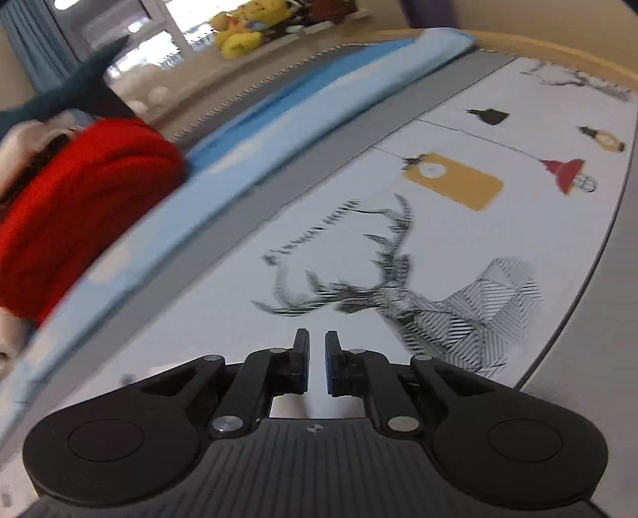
Operator: What's the z-distance of the surface at (512, 222) from the camera?
(A) 0.109 meters
(B) 0.233 meters
Robot: (B) 0.233 meters
Operator: How far away from the viewer does the surface at (249, 247) sit?
(A) 0.352 meters
(B) 0.587 meters
(C) 0.211 meters
Robot: (A) 0.352 meters
Operator: I want to know how far the surface at (512, 222) is from the surface at (234, 204).
(A) 0.691 meters
(B) 0.198 meters
(C) 1.290 meters
(D) 0.370 meters
Robot: (D) 0.370 meters
Operator: Which is farther from the spot the photo was taken from, the surface at (362, 50) or the surface at (463, 310)?
(A) the surface at (463, 310)
(B) the surface at (362, 50)
Robot: (B) the surface at (362, 50)
Operator: Depth reading at the surface at (234, 204)?
(A) 0.433 meters
(B) 4.266 meters
(C) 0.928 meters
(D) 1.990 meters
Robot: (A) 0.433 meters
Operator: Going by depth from the camera, is the surface at (261, 253) the nearer one relative to the surface at (330, 81)?
(A) No
(B) Yes
Robot: (B) Yes
Operator: Estimate the distance that separates the surface at (362, 50) and the surface at (249, 247).
(A) 0.479 meters
(B) 0.904 meters
(C) 0.254 meters
Robot: (B) 0.904 meters
